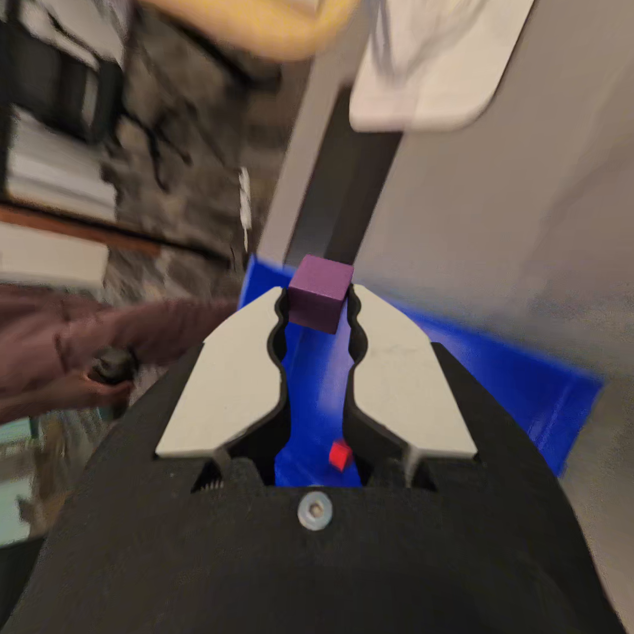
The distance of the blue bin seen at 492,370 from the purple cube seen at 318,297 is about 20.5cm.
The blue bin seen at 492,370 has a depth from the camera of 24.8cm.
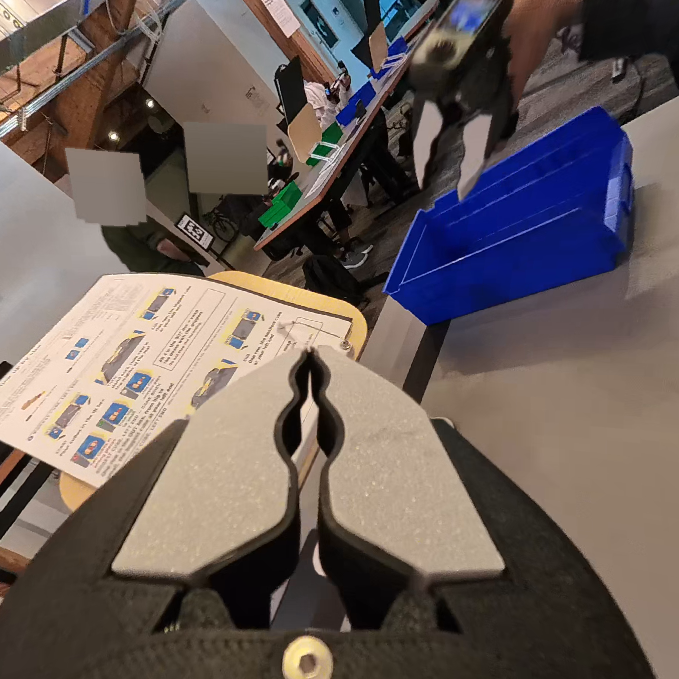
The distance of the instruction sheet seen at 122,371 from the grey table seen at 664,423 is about 53.8cm.
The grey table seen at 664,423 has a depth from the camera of 35.2cm.
